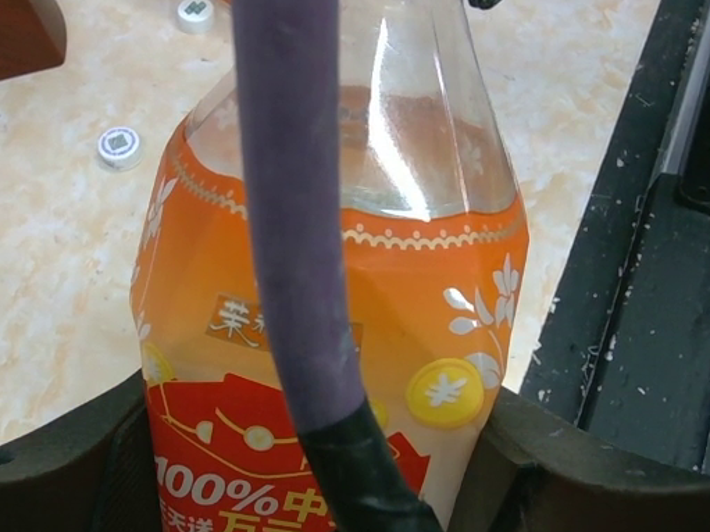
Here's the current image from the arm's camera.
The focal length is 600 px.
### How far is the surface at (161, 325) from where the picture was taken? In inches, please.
3.5 in

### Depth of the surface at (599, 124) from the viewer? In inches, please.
18.0 in

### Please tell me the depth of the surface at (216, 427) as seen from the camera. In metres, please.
0.091 m

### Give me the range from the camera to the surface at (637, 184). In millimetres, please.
439 mm

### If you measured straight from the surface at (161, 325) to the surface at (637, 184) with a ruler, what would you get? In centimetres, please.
42.2 cm

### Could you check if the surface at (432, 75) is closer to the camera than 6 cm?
Nope

